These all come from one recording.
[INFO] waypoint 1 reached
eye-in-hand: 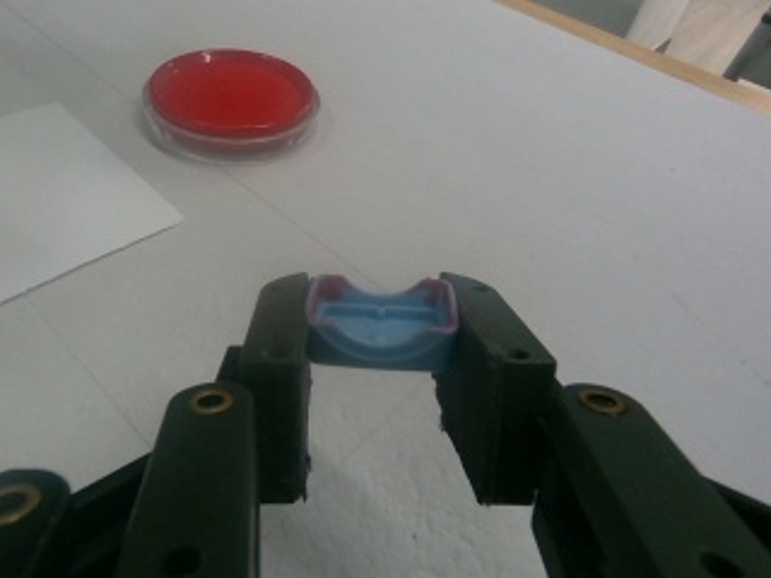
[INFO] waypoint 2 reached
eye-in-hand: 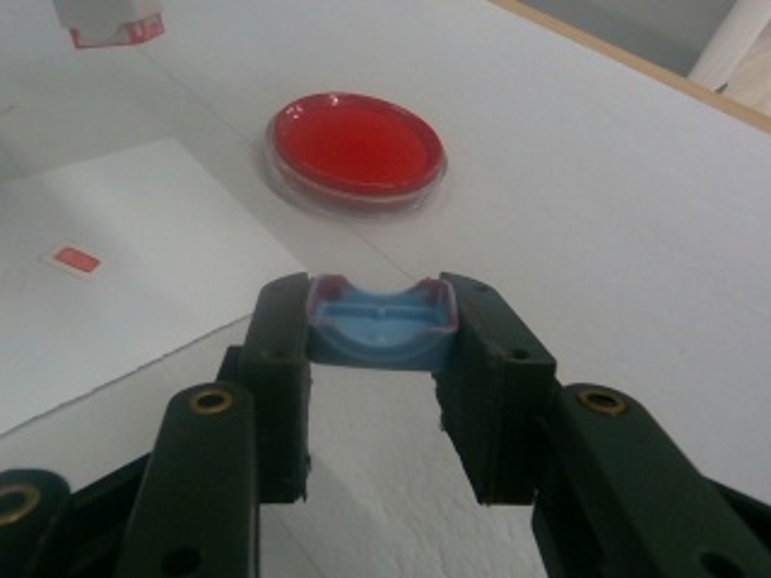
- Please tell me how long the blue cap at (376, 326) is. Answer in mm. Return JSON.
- {"answer_mm": 23}
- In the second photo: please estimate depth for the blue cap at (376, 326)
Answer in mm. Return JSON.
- {"answer_mm": 80}
